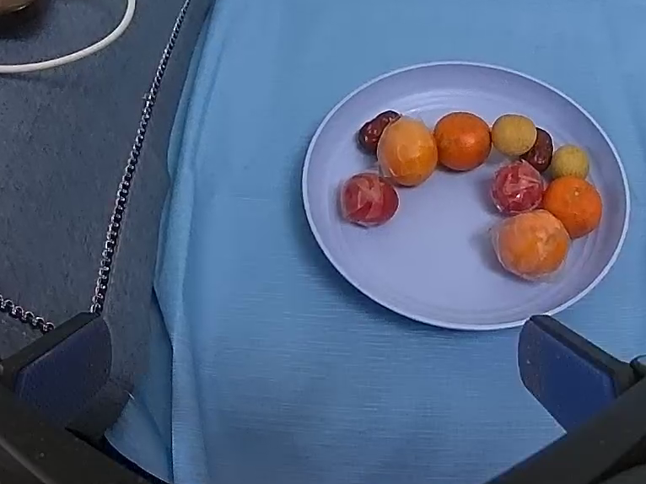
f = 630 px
At the same distance, could all of the orange at (461, 135) be captured in a frame sized to just contain the plate at (428, 265)?
[A] yes
[B] no
A

When packing a bag, which of the orange at (461, 135) or the plate at (428, 265) is the less bulky item to fit in?
[A] the orange
[B] the plate
A

